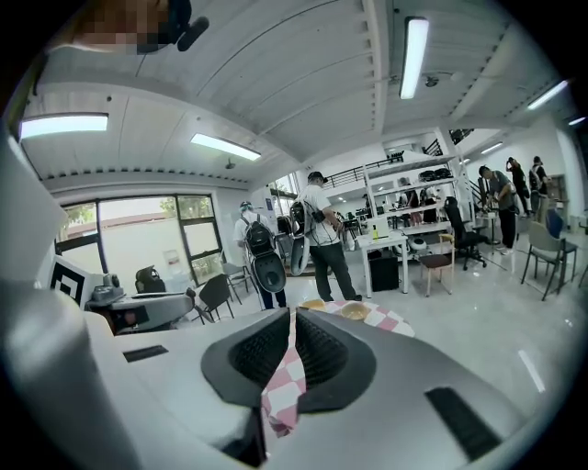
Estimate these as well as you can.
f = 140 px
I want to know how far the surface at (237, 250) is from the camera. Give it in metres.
3.47

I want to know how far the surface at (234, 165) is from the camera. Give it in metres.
2.20

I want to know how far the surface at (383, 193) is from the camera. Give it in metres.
2.23

